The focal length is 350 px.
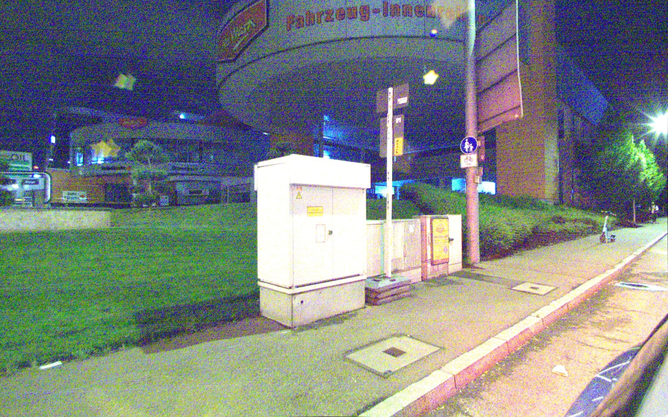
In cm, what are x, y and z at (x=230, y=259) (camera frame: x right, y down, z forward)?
(-179, 96, 627)

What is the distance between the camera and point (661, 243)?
13.9 meters

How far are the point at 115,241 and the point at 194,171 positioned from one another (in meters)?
45.7

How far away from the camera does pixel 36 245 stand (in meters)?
5.28

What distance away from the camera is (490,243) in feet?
29.7

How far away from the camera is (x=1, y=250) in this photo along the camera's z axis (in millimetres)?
4956

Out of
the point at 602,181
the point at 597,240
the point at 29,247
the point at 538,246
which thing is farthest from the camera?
the point at 602,181

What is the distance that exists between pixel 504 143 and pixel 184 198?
56690mm

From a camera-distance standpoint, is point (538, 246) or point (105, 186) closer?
point (538, 246)

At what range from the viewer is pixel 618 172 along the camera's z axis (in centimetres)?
2816

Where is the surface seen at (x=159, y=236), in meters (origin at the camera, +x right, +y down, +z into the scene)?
(-3.36, 0.61, 6.84)

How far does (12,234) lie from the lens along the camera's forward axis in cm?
548

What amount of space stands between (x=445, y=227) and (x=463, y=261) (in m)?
1.62

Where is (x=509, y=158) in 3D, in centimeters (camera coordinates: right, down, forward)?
(1332, -324, 2560)

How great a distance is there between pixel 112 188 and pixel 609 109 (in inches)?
2612

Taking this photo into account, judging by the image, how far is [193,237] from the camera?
23.8 feet

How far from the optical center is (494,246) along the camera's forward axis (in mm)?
9255

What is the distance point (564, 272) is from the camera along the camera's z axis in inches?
281

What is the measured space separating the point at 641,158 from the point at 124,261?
36075 millimetres

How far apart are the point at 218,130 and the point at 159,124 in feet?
25.7

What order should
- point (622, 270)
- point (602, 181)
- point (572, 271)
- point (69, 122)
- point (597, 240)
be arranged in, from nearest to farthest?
point (572, 271) < point (622, 270) < point (597, 240) < point (602, 181) < point (69, 122)

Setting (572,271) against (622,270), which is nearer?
(572,271)

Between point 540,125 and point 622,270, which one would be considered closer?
point 622,270
